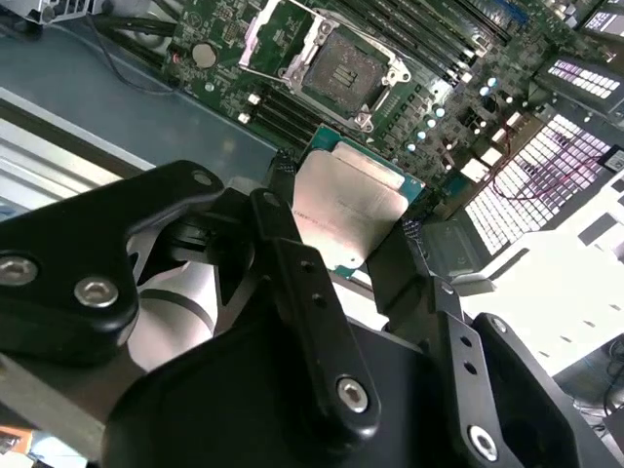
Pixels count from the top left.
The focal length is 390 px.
If I'm looking through this camera, how far away is the surface at (294, 200), in cm? Format: JSON -> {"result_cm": 14.1}
What's the z-distance of the cpu seen at (351, 211) from the camera, in cm? Format: JSON -> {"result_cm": 14.5}
distance from camera to the surface at (224, 94), in cm? Format: JSON -> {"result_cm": 35.6}
Distance, the cpu seen at (351, 211) to the surface at (19, 29), in cm? Format: JSON -> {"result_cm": 29.0}
how far away is the surface at (595, 141) from the camera in this shot
[cm] Format: JSON -> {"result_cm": 27.2}
